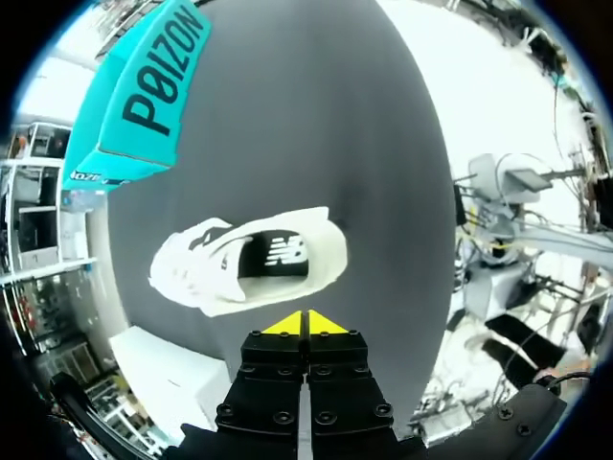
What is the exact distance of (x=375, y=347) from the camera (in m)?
0.251

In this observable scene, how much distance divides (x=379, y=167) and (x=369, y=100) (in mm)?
102

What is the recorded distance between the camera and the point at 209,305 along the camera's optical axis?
18.1 centimetres

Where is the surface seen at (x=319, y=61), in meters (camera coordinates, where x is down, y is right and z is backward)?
(-0.269, 0.018, -0.226)

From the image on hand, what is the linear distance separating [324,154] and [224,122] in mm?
164

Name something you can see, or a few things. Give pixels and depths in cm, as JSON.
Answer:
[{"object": "shoe", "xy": [250, 264], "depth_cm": 22.8}, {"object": "dark insole", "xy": [276, 257], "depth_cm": 22.3}]

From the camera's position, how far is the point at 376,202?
237mm

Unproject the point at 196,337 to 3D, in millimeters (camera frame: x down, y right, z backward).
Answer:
(185, -201, -294)

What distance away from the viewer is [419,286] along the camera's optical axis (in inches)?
9.34

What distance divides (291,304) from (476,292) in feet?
3.233

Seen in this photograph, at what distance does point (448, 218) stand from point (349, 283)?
0.537ft

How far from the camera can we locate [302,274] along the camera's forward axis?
0.217 m

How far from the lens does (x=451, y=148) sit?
80.9 cm

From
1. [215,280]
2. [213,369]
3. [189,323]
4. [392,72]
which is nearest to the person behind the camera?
[215,280]

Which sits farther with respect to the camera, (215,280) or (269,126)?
(269,126)

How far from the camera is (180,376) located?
21.5cm

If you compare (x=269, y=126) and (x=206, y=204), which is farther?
(x=206, y=204)

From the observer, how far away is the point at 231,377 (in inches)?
11.43
